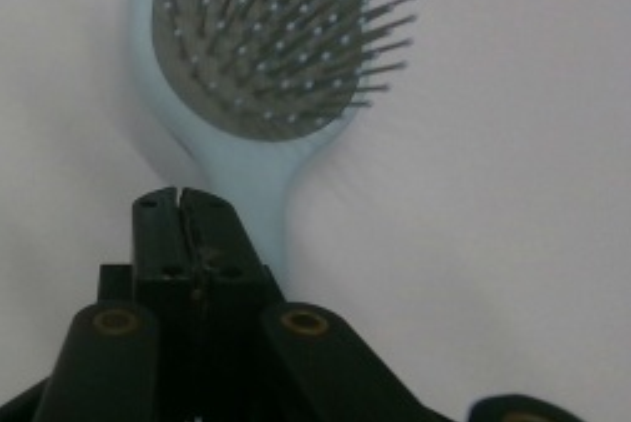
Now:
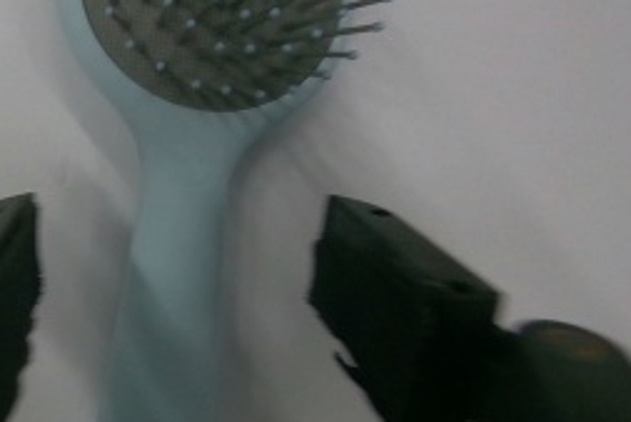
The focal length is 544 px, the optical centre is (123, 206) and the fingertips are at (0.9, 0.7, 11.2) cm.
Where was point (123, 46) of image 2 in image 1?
[192, 90]
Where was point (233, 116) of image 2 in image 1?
[284, 144]
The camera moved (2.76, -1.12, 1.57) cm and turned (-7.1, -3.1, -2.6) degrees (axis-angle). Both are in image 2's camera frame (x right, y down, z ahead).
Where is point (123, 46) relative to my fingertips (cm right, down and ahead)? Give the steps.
Same point in image 1: (192, 90)
Lens distortion: small
Corrected for the turn = (192, 90) rotated by (7.1, 3.1, 2.6) degrees = (232, 20)
Disparity in x = 232 - 123 = 109 px
Pixels from centre = 232 - 123 = 109 px
Depth = (focal length * move right - pixels from centre * move ahead) / disparity = (544 * 2.76 - 109 * 1.57) / 109 = (1501.44 - 171.13) / 109 = 1330.31 / 109 = 12.2 cm
Right of the camera = (x - centre x) * depth / focal length = (123 - 123) * 12.2 / 544 = 0.0 cm
Down from the camera = (y - centre y) * depth / focal length = (46 - 206) * 12.2 / 544 = -3.6 cm
From the fingertips = (right, down, depth) - fingertips = (0.0, -3.6, 12.2) - (0.9, 0.7, 11.2) = (-0.9, -4.3, 1.0) cm
Between the fingers? no
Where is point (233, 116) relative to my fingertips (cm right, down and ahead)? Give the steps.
Same point in image 1: (284, 144)
Lens distortion: small
Corrected for the turn = (284, 144) rotated by (7.1, 3.1, 2.6) degrees = (325, 81)
Disparity in x = 325 - 233 = 92 px
Pixels from centre = 325 - 123 = 202 px
Depth = (focal length * move right - pixels from centre * move ahead) / disparity = (544 * 2.76 - 202 * 1.57) / 92 = (1501.44 - 317.14) / 92 = 1184.3 / 92 = 12.9 cm
Right of the camera = (x - centre x) * depth / focal length = (233 - 123) * 12.9 / 544 = 2.6 cm
Down from the camera = (y - centre y) * depth / focal length = (116 - 206) * 12.9 / 544 = -2.1 cm
From the fingertips = (right, down, depth) - fingertips = (2.6, -2.1, 12.9) - (0.9, 0.7, 11.2) = (1.7, -2.8, 1.7) cm
Between the fingers? no
